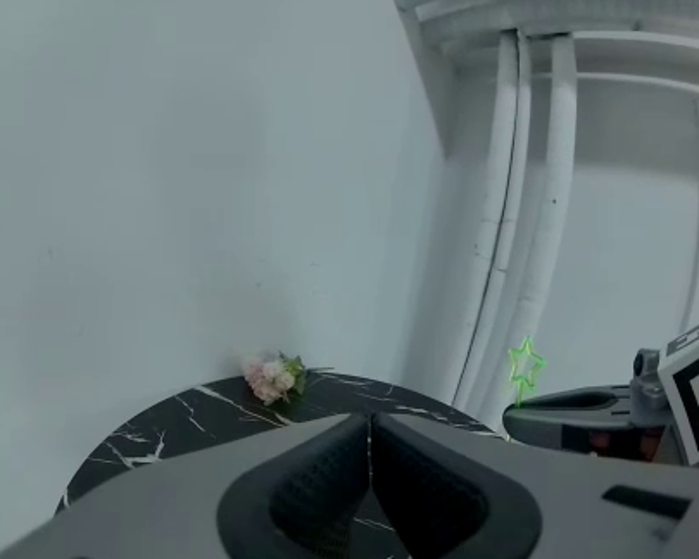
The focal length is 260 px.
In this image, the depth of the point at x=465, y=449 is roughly 0.07 meters.
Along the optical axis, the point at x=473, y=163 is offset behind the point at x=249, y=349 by 0.43 meters.
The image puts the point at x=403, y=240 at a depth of 1.03 meters.
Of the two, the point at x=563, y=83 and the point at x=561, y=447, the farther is the point at x=563, y=83.
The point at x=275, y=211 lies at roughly 0.62 meters from the camera.
